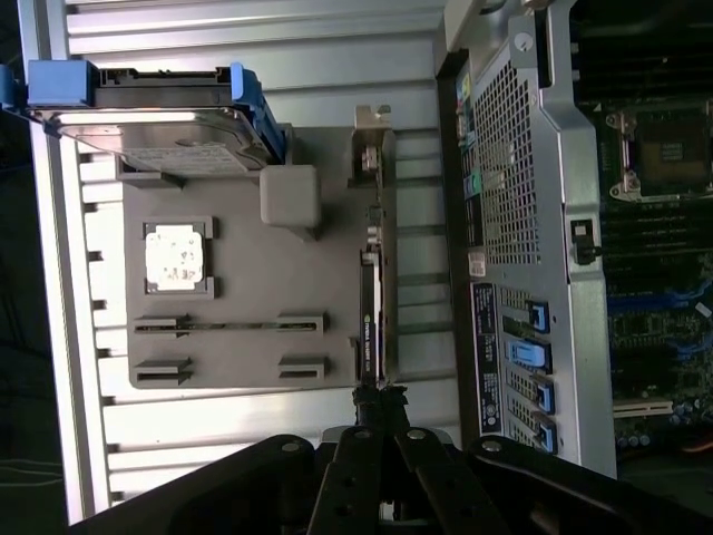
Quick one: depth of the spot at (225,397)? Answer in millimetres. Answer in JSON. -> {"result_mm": 361}
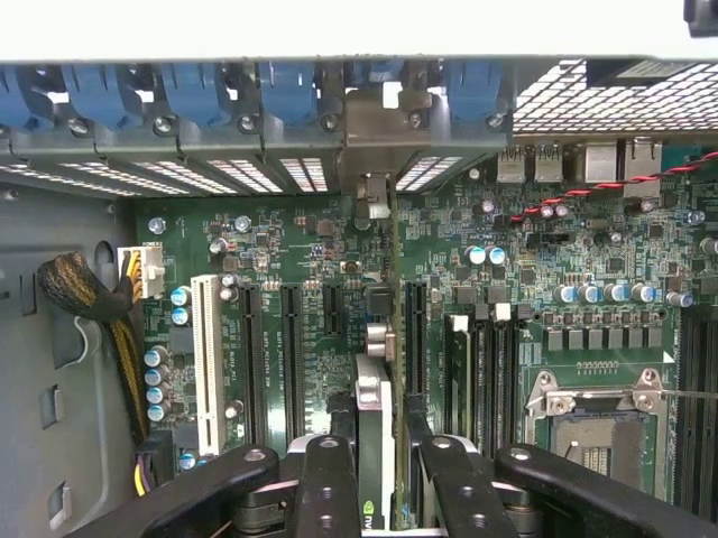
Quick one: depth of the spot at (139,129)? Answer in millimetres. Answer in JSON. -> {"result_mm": 105}
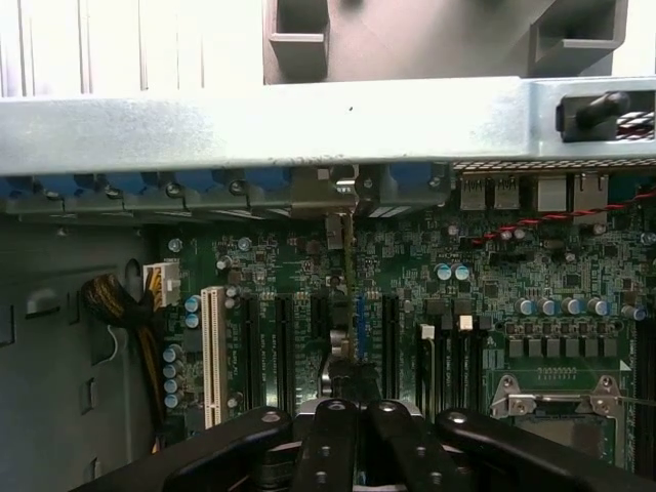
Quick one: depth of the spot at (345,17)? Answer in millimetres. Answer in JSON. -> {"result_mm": 242}
